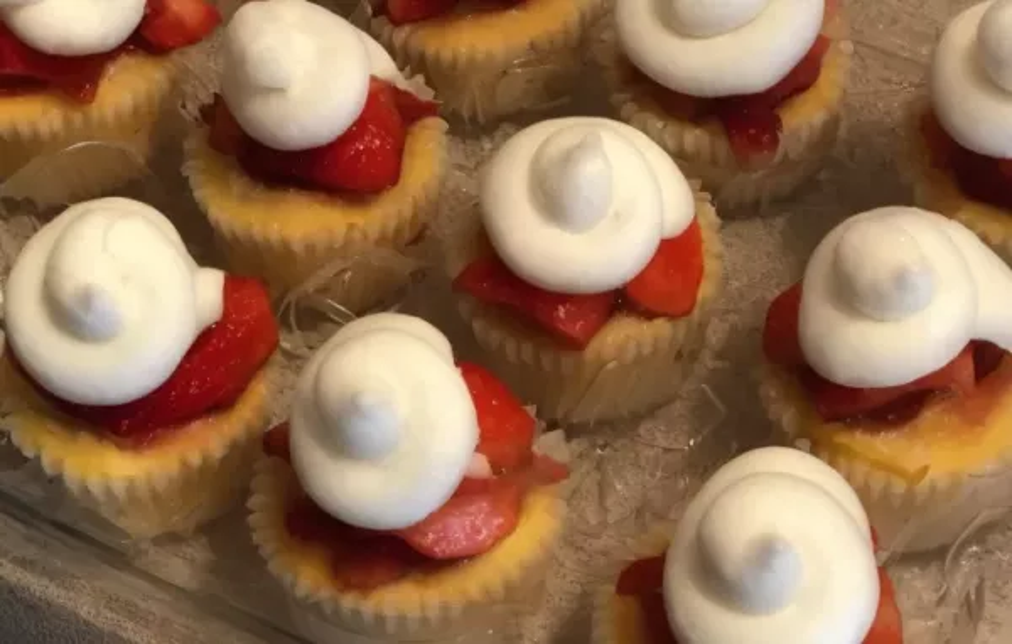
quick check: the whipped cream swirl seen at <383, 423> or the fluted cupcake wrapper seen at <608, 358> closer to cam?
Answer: The whipped cream swirl is nearer the lens.
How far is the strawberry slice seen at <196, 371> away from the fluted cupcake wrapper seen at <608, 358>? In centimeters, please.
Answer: About 9.9 cm apart.
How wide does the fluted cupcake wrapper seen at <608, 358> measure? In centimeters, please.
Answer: Around 6.1 cm, I'd say.
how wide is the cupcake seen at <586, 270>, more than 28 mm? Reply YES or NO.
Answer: YES
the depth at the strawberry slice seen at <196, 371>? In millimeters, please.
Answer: Depth: 497 mm.
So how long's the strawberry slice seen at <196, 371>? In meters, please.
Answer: Around 0.047 m, longest side.
